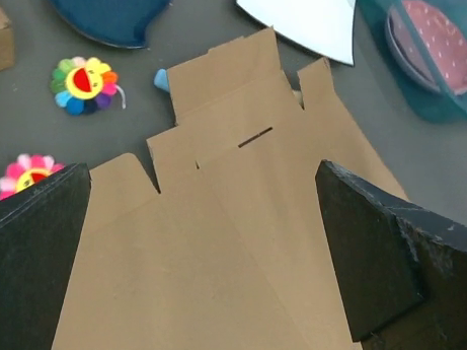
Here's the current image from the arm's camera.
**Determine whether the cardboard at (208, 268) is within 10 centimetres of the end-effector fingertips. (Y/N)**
N

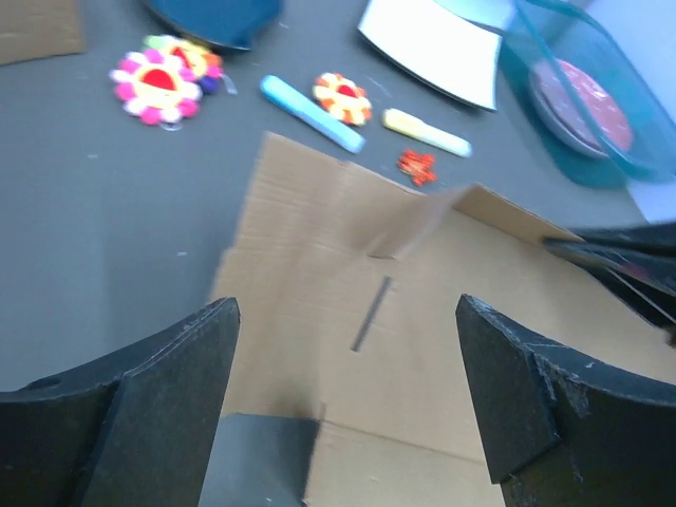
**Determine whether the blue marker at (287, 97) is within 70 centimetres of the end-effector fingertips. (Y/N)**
Y

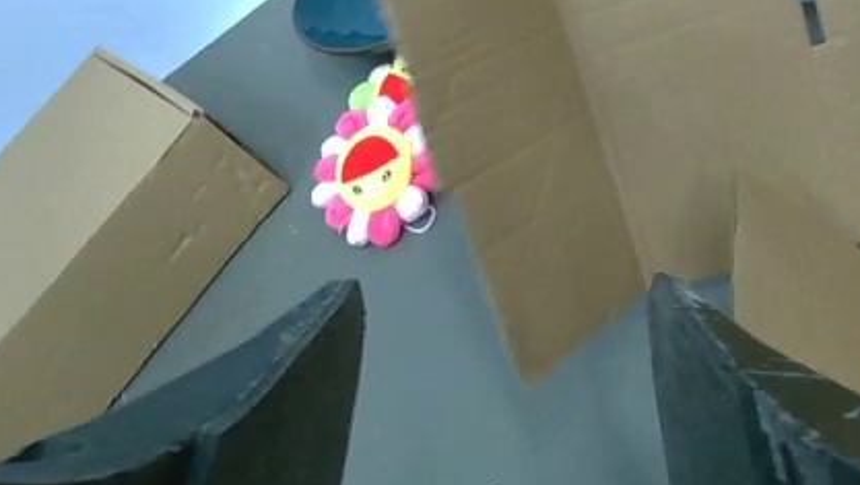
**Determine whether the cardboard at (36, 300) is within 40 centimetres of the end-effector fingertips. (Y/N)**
Y

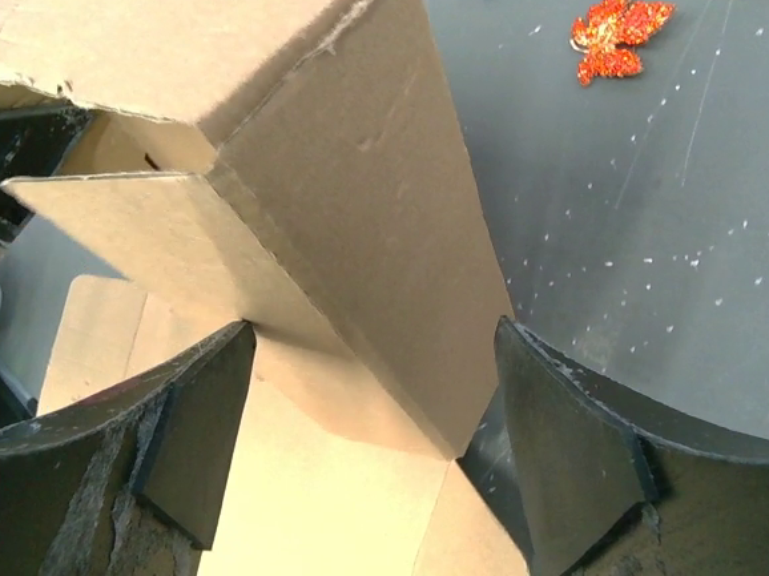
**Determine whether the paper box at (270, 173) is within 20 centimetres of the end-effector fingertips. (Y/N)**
Y

